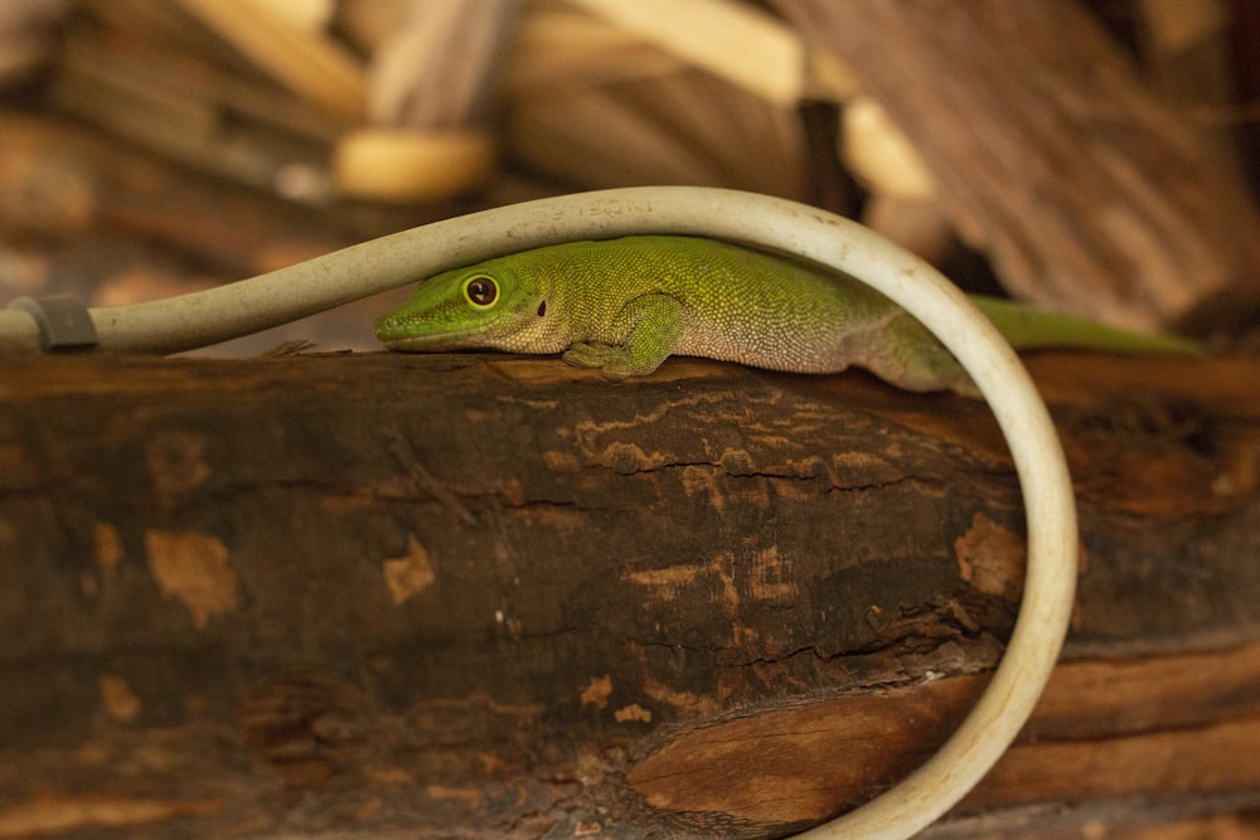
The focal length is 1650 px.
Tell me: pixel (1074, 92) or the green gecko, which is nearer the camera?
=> The green gecko.
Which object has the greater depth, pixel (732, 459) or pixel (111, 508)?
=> Pixel (732, 459).
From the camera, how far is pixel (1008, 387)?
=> Approximately 34.2 centimetres.
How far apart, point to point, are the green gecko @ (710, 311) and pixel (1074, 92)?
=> Approximately 23.4 centimetres.
